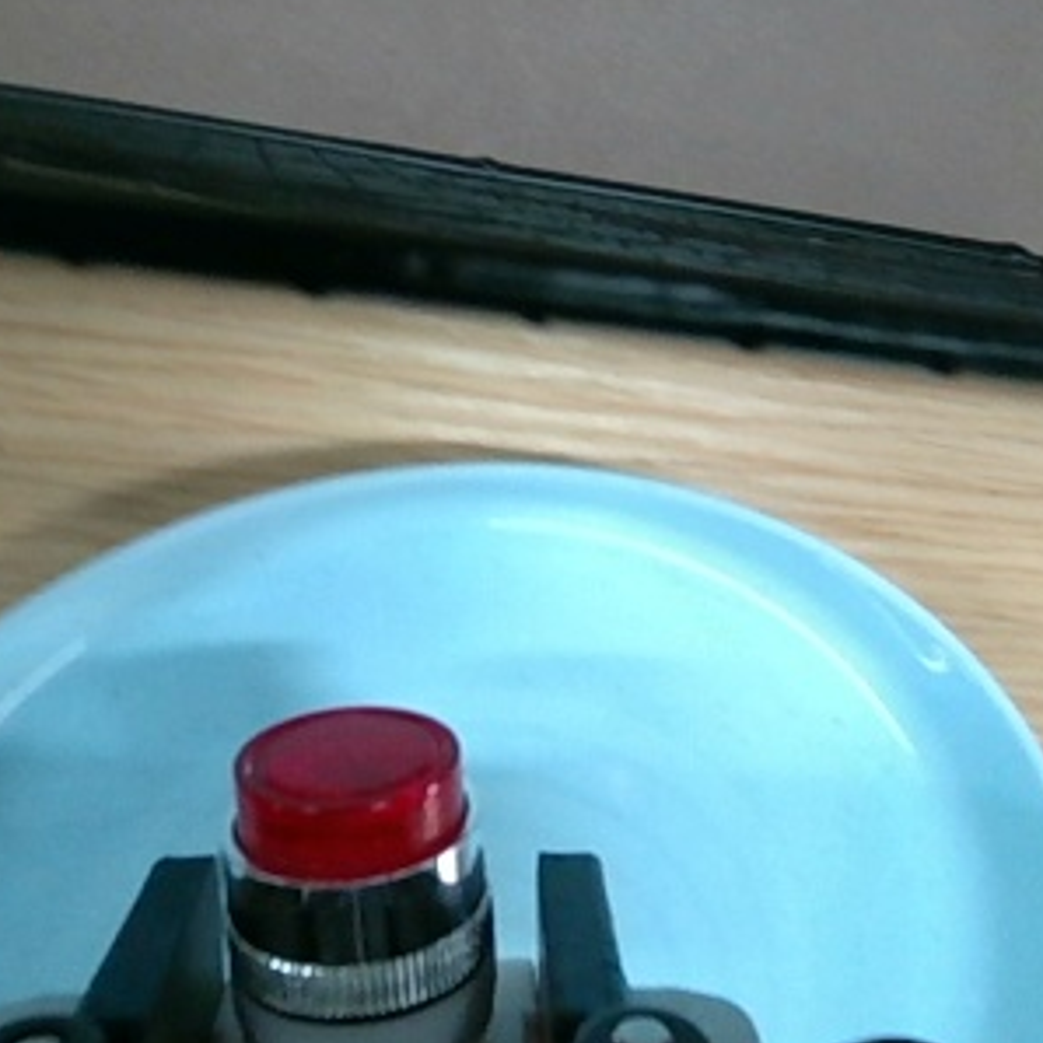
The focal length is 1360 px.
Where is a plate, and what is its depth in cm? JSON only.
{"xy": [687, 694], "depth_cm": 17.7}
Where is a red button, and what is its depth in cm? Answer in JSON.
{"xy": [348, 792], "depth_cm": 13.1}
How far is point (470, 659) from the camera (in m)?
0.171
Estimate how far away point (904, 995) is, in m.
0.192
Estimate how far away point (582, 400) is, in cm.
16.9
